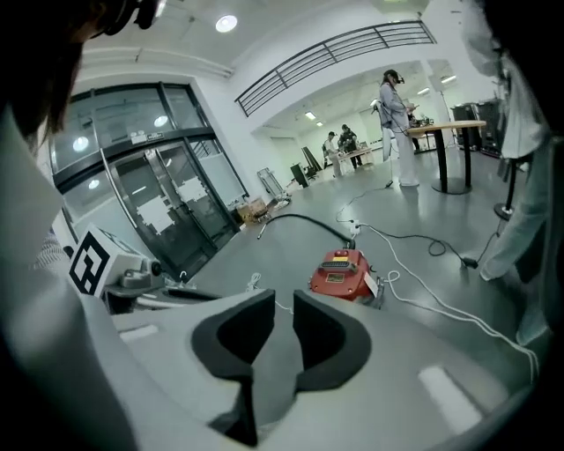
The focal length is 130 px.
(1) Guess how far the spot at pixel (201, 233) is from the lens.
Solution: 7.7 feet
(2) For this image, determine the depth of the spot at pixel (173, 262).
Solution: 6.0 feet
(3) Can you tell me whether the spot at pixel (253, 156) or the spot at pixel (198, 183) is closer to the camera?
Solution: the spot at pixel (198, 183)
(4) Can you measure the spot at pixel (173, 262) to the spot at pixel (198, 183)?
Solution: 5.4 feet
